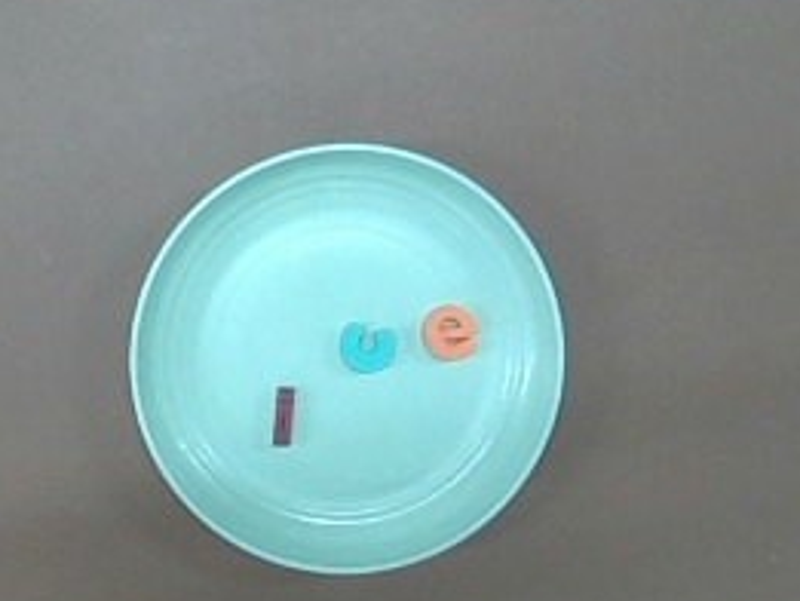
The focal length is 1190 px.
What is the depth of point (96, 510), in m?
0.572
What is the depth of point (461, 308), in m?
0.555
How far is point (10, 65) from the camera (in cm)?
55.3
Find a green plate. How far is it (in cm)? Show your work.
Location: (409, 443)
Edges: (130, 358), (562, 358)
Size in pixels = 562 − 130 = 432 px
Physical size ≈ 19.6 cm
Distance = focal length × physical size / size in pixels = 1190 × 19.6 / 432 = 54.0 cm
